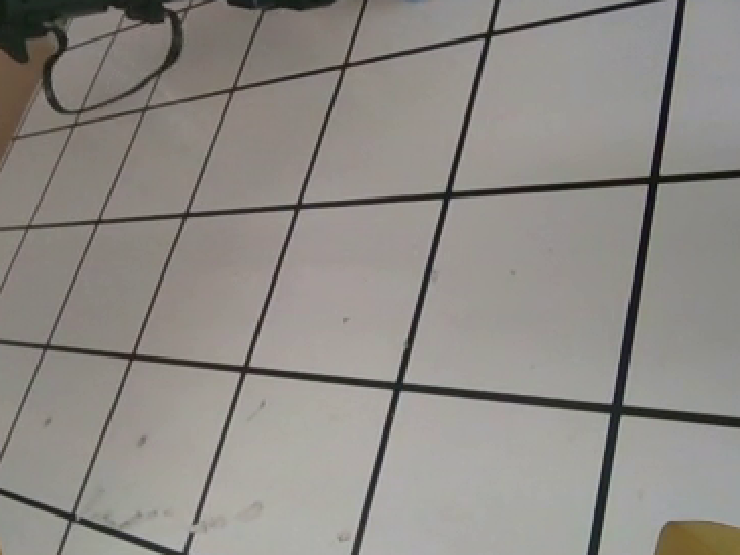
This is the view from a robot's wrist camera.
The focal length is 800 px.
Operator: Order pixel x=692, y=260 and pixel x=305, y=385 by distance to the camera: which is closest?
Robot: pixel x=692, y=260
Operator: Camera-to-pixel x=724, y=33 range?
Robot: 356 millimeters
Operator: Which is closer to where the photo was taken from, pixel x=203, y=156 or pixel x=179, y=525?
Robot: pixel x=179, y=525
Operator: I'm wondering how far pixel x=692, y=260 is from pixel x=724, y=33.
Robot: 110 millimeters
